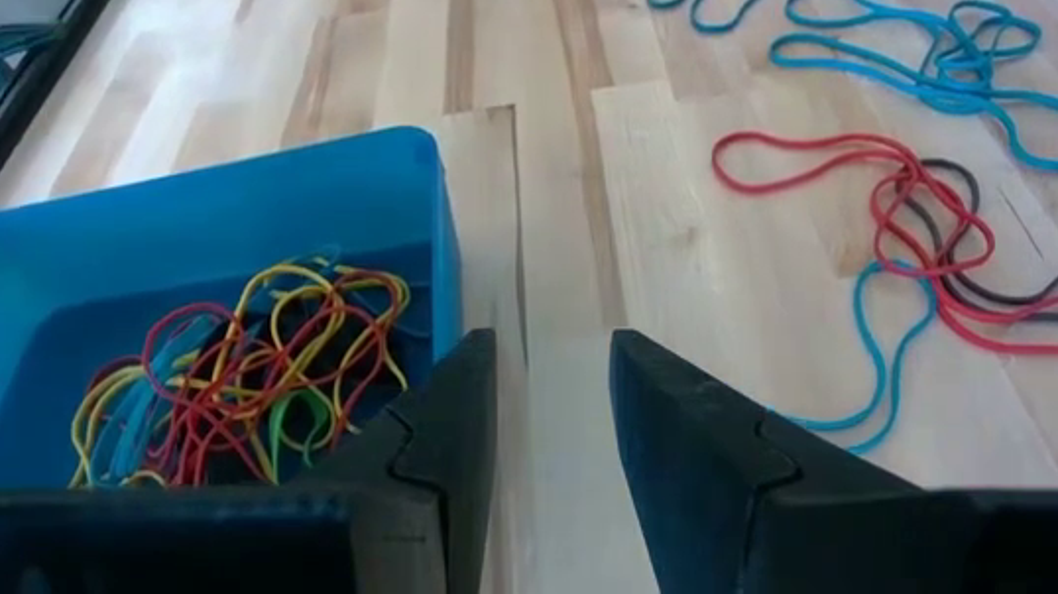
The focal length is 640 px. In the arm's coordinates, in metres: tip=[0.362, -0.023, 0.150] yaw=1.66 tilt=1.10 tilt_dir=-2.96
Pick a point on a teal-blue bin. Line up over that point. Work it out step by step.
Teal-blue bin: at (26, 296)
Where the gripper would land: (603, 585)
Error right in the image ≈ -0.280 m
Error up in the image ≈ 0.143 m
Image right, in the arm's axes = (cos(yaw), sin(yaw)) = (cos(1.66), sin(1.66)) = (-0.089, 0.996)
Image up, in the arm's axes = (-sin(yaw), cos(yaw)) = (-0.996, -0.089)
Move = error right × image right + error up × image up = -0.280 × (-0.089, 0.996) + 0.143 × (-0.996, -0.089) = (-0.118, -0.292) m
Goal = tip + move = (0.362, -0.023) + (-0.118, -0.292) = (0.244, -0.315) m
Length of the move = √((-0.118)² + (-0.292)²) = 0.315 m
Lined up already (within 0.02 m)? 0.315 ≥ 0.02, so no
